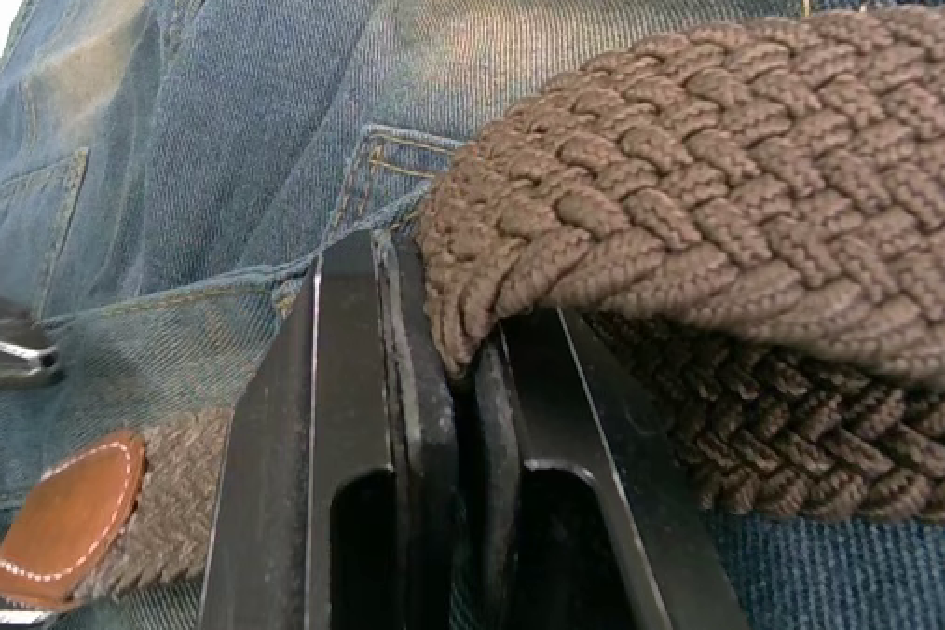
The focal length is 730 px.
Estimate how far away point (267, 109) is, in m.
0.153
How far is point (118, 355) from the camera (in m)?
0.145
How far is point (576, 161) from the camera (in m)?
0.065
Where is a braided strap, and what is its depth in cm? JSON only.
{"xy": [763, 183], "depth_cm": 5.8}
